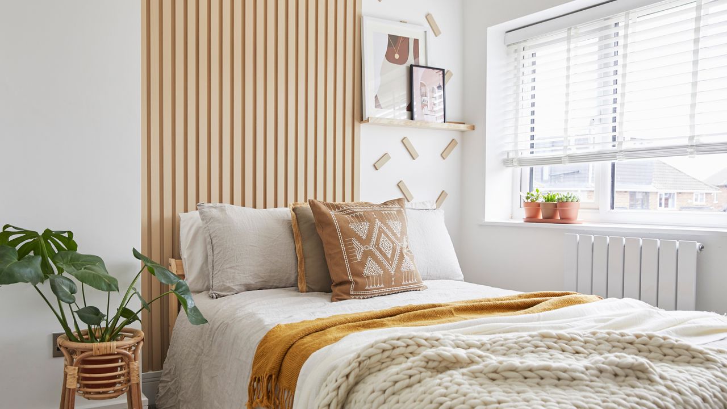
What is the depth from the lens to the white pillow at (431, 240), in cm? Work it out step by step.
Opposite edges: (421, 209), (442, 279)
Real size across the line of sight ≈ 35.7 cm
Size in the image = √((442 − 421)² + (279 − 209)²) = 73 px
Focal length ≈ 540 px
Distance from the camera = focal length × real size ÷ size in the image = 540 × 35.7 ÷ 73 = 264.1 cm
